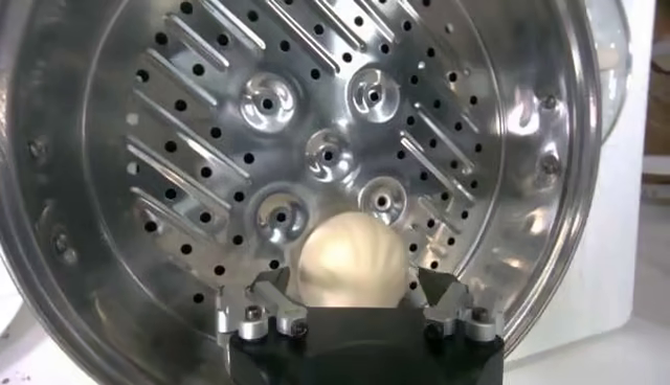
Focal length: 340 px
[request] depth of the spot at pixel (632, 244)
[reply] 0.537 m
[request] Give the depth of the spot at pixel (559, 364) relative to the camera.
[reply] 0.480 m
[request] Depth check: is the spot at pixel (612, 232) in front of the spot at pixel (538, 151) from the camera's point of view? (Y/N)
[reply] N
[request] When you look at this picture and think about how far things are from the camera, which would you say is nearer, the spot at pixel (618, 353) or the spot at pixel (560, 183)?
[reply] the spot at pixel (560, 183)
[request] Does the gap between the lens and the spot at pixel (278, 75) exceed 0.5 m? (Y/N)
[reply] N
